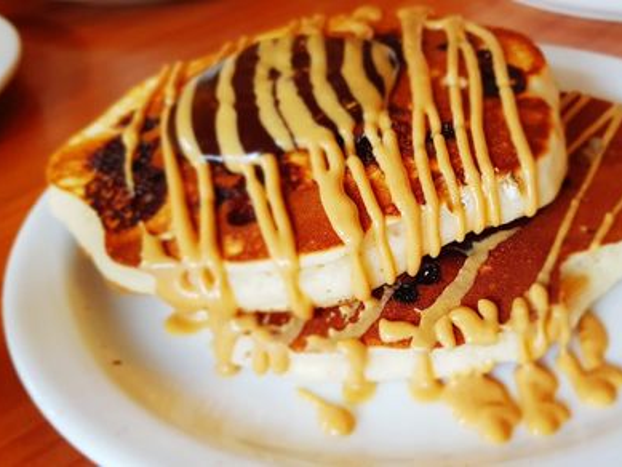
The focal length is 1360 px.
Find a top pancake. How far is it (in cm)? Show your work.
Pixel: (317, 159)
Edges: (58, 211), (557, 115)
Size in pixels = √((557 - 58)² + (211 - 115)²) = 508 px
Actual size ≈ 14.4 cm
Distance from the camera = focal length × actual size / size in pixels = 1360 × 14.4 / 508 = 38.6 cm
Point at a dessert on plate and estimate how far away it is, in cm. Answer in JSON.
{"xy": [379, 210], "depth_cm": 36.5}
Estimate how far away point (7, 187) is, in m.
0.484
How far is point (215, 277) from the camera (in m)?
0.369
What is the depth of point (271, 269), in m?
0.366
